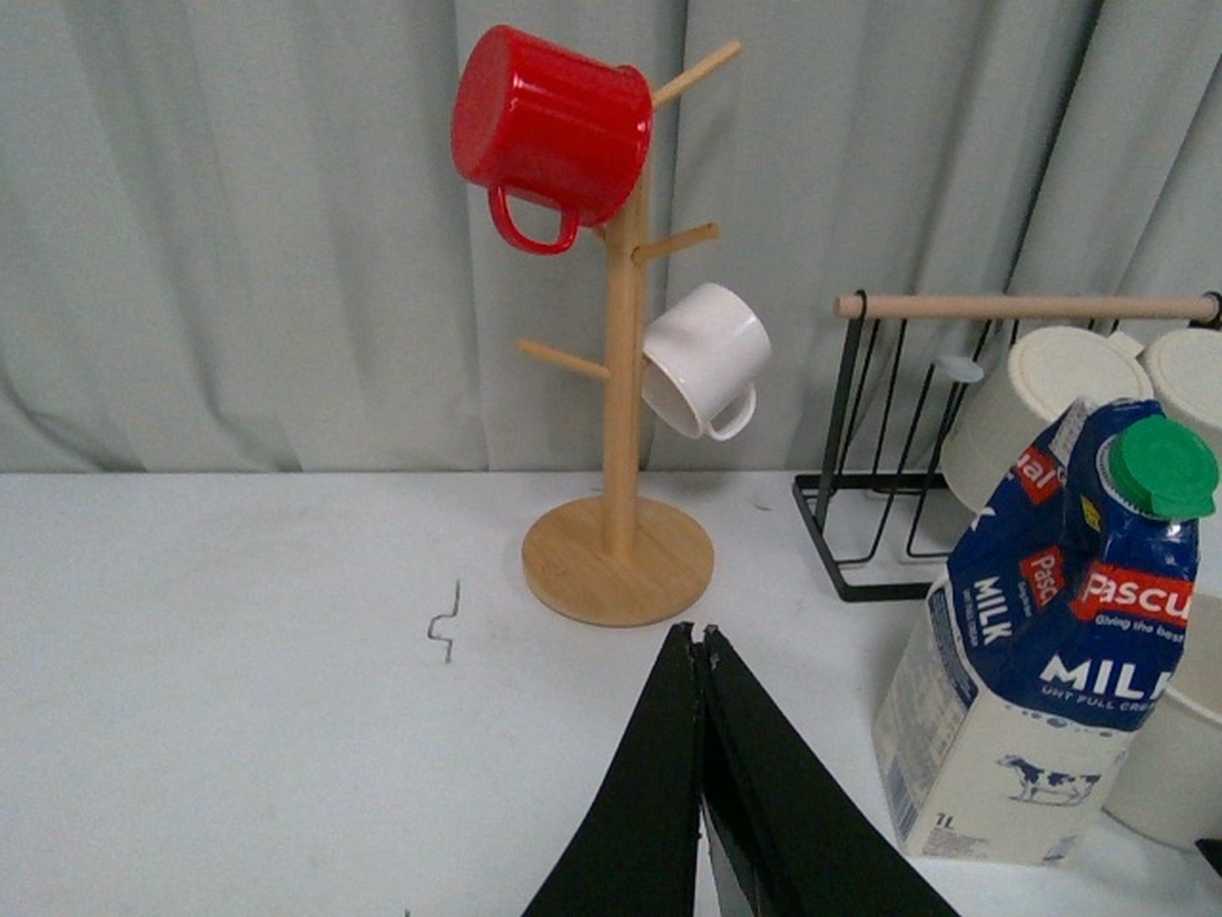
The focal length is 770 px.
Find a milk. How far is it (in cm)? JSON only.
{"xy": [1041, 640], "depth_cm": 25.3}
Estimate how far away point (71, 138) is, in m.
0.420
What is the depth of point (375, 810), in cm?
35.1
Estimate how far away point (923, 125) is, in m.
0.451
